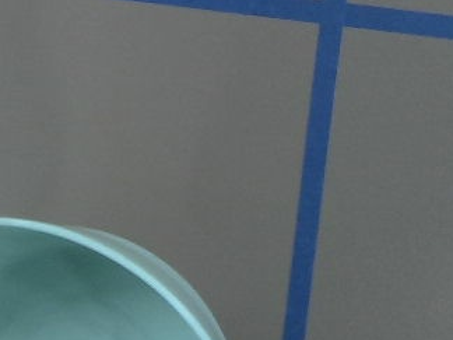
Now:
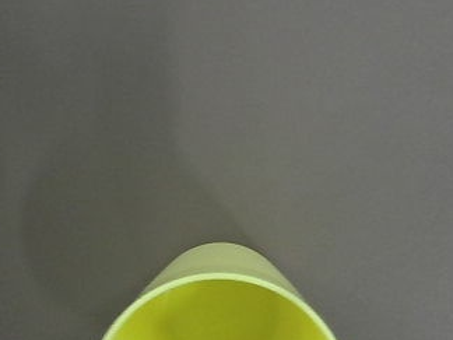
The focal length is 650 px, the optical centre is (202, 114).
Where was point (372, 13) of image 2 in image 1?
out of view
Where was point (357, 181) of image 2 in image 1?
out of view
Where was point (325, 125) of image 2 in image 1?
out of view
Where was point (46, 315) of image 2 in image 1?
out of view
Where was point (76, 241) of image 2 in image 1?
out of view
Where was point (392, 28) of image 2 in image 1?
out of view
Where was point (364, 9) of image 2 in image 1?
out of view
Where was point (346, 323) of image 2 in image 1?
out of view
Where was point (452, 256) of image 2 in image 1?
out of view
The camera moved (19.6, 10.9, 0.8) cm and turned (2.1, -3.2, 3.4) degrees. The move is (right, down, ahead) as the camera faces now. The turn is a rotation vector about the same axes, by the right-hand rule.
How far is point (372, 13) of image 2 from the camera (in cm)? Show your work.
In image 1: out of view, so can't triangulate
Depth ≈ 26.4 cm
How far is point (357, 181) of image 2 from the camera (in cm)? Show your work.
In image 1: out of view, so can't triangulate
Depth ≈ 26.7 cm
